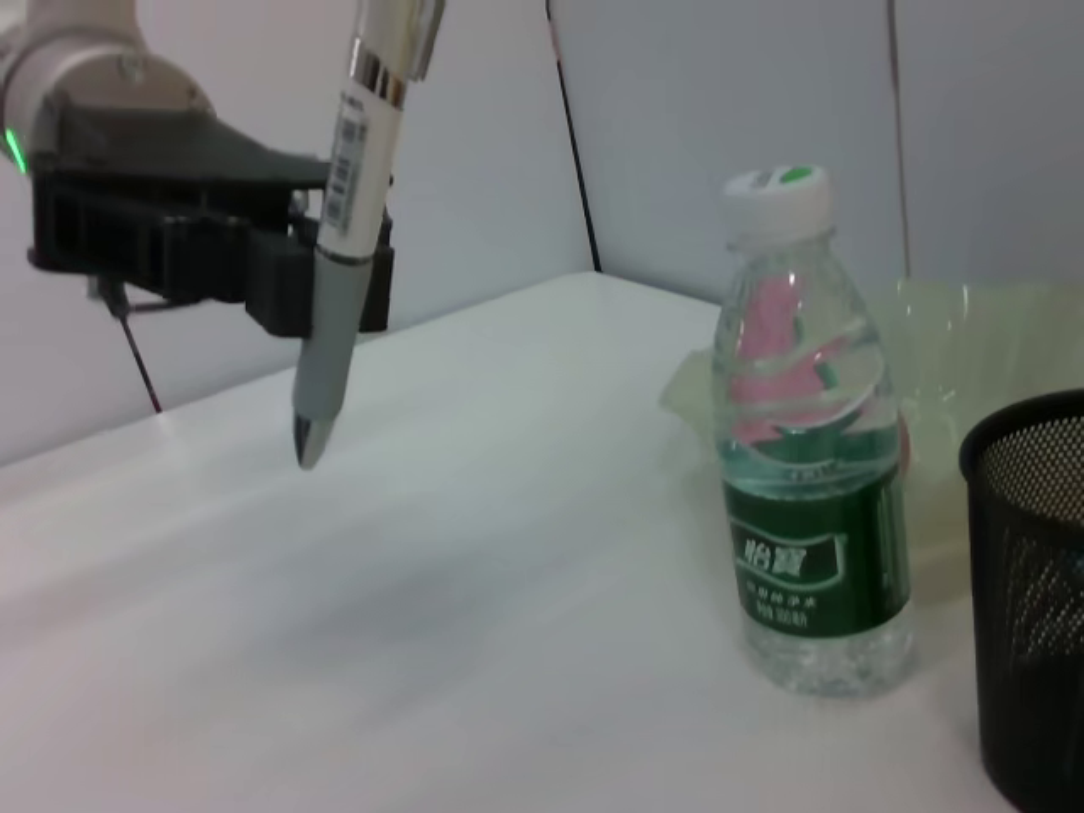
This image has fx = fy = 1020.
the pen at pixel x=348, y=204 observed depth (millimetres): 304
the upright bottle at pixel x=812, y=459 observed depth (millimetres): 324
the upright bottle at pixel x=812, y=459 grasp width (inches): 2.4
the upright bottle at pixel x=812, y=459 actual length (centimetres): 18.1
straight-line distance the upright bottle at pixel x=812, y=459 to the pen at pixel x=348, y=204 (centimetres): 16.3
